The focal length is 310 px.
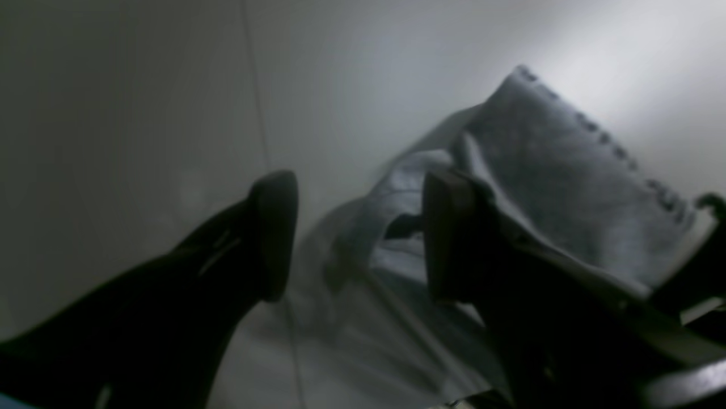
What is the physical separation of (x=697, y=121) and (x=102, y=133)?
56.9 centimetres

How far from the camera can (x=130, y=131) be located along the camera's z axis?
237 millimetres

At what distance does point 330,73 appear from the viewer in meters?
0.274

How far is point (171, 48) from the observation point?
0.844 ft

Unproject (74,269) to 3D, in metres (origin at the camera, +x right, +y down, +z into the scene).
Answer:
(-0.203, 0.043, 0.209)

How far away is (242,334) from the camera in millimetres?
215

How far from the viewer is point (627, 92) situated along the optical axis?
1.060 feet

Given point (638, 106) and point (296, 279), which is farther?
point (638, 106)

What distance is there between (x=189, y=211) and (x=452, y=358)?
225 millimetres

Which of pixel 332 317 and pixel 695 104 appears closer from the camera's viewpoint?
pixel 332 317

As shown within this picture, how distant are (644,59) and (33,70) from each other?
0.584 meters

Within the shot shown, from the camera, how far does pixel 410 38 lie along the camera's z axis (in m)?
0.297

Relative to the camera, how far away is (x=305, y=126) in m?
0.259

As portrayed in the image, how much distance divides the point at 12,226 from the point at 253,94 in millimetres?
192

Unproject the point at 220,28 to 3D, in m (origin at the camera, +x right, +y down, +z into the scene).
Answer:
(-0.130, -0.158, 0.269)

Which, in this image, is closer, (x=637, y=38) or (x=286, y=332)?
(x=286, y=332)

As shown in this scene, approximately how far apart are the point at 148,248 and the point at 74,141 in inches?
4.02

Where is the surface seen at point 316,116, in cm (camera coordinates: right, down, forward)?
(-4.5, -7.7, 26.3)

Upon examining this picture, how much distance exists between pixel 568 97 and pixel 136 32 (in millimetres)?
402

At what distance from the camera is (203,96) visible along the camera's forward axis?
0.827 ft

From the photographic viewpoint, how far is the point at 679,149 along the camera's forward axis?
0.315 meters
